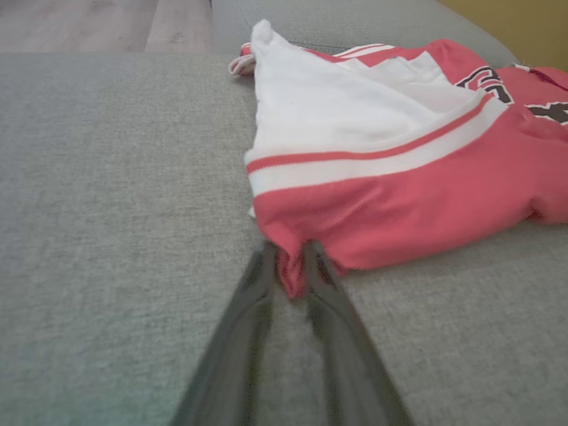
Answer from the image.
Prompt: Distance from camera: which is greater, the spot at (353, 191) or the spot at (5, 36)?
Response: spot at (5, 36)

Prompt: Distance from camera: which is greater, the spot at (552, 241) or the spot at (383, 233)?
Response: spot at (552, 241)

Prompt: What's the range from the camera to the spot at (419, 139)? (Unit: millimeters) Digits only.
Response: 127

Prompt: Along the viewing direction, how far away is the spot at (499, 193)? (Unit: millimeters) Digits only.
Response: 113

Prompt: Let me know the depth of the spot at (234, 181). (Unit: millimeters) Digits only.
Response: 123

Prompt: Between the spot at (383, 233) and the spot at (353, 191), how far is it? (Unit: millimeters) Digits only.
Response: 19

